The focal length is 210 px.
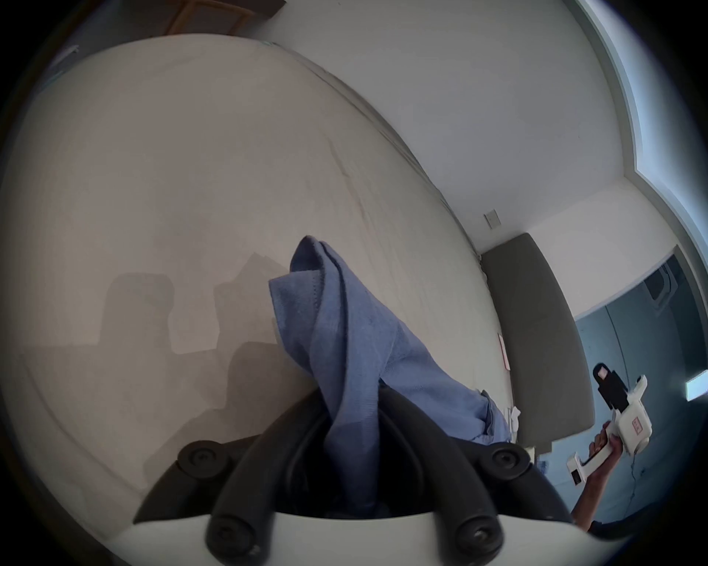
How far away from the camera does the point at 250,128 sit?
0.198 metres

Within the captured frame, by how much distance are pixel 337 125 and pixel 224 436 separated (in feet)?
1.930

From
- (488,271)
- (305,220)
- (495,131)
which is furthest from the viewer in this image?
(488,271)

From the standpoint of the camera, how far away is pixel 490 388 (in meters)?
0.516

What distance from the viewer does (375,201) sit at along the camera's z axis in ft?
1.191

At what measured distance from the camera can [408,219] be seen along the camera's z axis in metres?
0.464

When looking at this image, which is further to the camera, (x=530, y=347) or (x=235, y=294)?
(x=530, y=347)

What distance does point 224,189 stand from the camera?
0.149 meters

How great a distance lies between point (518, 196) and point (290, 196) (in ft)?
5.511

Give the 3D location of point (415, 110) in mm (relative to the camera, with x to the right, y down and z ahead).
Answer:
(340, -970, 877)

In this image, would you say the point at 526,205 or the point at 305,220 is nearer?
the point at 305,220

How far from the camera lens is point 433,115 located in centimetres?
88.0

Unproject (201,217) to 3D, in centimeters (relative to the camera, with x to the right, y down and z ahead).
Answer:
(-11.7, -5.1, 12.7)

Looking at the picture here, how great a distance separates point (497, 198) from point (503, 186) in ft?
0.354

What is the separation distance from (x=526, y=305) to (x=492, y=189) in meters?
0.831

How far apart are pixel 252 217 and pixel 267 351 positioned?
11.3 cm

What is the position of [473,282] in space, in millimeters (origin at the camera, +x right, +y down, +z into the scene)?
(536, -8, 850)

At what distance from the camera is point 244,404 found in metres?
0.104

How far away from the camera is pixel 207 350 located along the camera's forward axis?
10.2 cm

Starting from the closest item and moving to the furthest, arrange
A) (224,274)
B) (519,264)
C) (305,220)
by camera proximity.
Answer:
(224,274) < (305,220) < (519,264)

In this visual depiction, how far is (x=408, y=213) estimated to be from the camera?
48.4 cm

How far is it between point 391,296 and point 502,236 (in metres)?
1.721

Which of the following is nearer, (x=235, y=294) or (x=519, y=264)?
(x=235, y=294)
